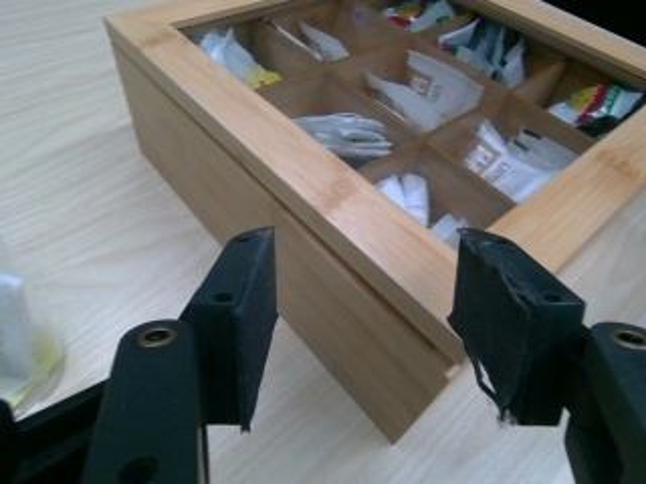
Find a wooden tea box. Give the pixel, then the depth in centimeters. Answer: 378,216, 14 centimetres
